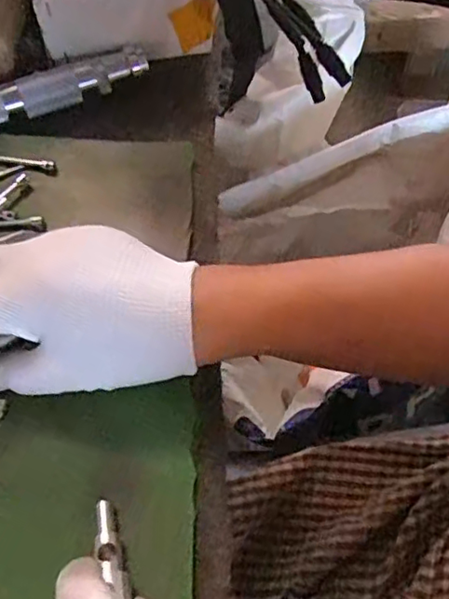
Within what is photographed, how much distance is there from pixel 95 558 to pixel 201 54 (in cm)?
34.8

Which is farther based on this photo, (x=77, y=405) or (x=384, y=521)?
(x=384, y=521)

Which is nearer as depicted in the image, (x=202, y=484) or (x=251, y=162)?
(x=202, y=484)

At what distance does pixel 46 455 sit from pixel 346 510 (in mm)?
203

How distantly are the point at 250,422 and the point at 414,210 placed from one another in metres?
0.33

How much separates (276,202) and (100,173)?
0.25 meters

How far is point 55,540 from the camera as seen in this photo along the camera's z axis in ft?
0.93

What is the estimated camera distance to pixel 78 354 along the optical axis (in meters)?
0.28

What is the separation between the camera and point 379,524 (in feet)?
1.26

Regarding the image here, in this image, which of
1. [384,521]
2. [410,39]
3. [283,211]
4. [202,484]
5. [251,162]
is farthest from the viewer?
[410,39]

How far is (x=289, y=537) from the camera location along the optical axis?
15.41 inches

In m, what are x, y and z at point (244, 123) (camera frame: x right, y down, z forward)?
(0.020, -0.180, 0.599)

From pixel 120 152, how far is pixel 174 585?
0.26 meters

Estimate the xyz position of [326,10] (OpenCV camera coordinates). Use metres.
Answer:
(0.110, -0.312, 0.630)

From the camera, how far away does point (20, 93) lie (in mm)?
391

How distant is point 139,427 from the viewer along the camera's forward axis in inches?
11.73

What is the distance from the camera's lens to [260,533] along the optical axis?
0.39m

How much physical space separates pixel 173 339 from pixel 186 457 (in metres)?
0.06

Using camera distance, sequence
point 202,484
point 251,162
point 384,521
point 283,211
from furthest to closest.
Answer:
point 251,162 > point 283,211 > point 384,521 > point 202,484

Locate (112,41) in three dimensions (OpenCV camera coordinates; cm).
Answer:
(-7.9, -18.3, 40.9)

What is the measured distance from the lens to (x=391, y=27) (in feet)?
3.50

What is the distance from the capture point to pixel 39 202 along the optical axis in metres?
0.37

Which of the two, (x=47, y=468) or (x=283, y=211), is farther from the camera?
(x=283, y=211)
